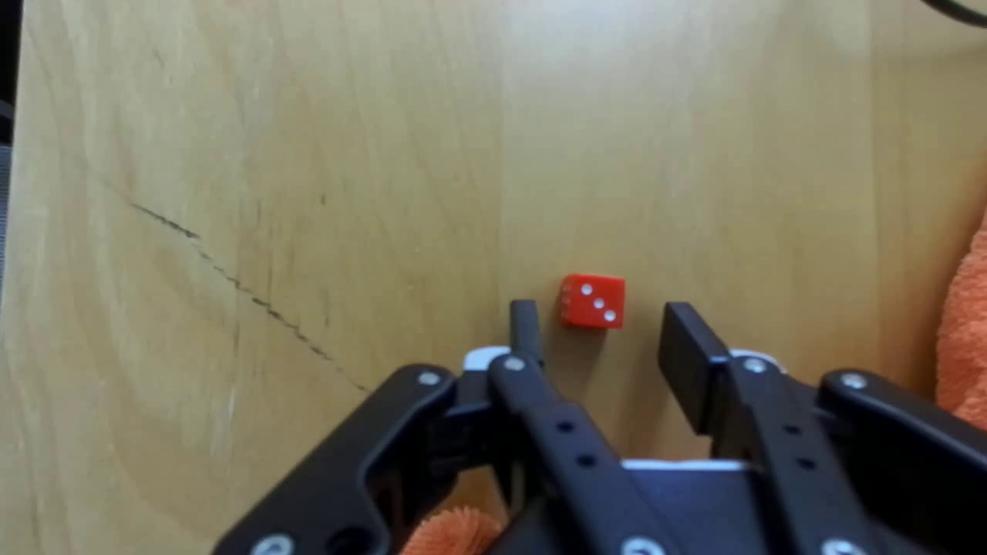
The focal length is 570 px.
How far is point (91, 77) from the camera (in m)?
0.170
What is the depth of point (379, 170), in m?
0.175
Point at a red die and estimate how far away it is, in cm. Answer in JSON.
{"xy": [594, 301], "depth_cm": 16.4}
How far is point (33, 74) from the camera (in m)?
0.169
